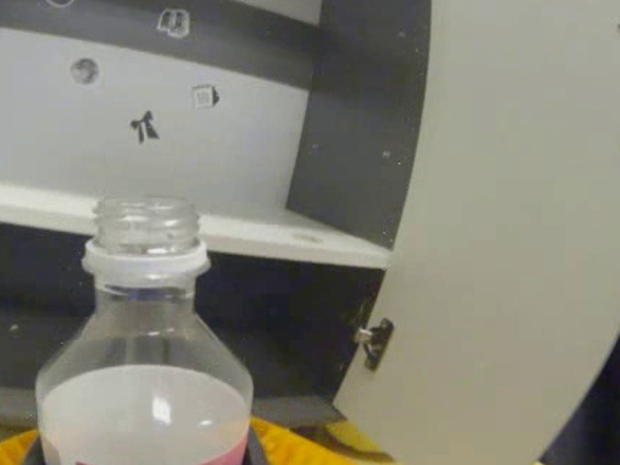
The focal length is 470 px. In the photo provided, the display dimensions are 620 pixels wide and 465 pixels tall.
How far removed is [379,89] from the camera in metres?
0.564

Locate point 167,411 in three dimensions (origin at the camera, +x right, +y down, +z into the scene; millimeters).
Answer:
(-30, 49, 98)

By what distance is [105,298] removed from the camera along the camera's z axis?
0.331 feet

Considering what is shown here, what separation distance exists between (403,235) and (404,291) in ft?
0.220

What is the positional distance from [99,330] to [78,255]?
1.663 ft

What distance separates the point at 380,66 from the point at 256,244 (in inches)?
12.87

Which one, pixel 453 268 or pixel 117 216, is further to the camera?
pixel 453 268

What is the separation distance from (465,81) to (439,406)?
1.137ft

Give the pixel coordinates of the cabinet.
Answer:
[13, 196]

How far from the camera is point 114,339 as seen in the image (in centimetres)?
10.2

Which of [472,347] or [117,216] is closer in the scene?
[117,216]

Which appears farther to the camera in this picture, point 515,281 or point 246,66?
point 246,66

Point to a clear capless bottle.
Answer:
(146, 421)

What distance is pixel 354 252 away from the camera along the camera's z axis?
1.549 ft

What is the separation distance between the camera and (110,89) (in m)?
0.554

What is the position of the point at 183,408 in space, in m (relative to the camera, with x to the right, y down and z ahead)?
(-0.027, 0.048, 0.101)

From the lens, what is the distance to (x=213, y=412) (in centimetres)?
10.5

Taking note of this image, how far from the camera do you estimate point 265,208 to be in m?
0.698

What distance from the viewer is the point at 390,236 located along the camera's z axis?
52.4 cm
